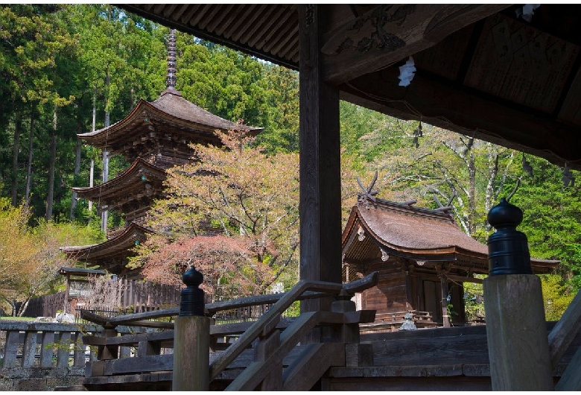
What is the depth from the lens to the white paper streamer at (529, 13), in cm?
401.6
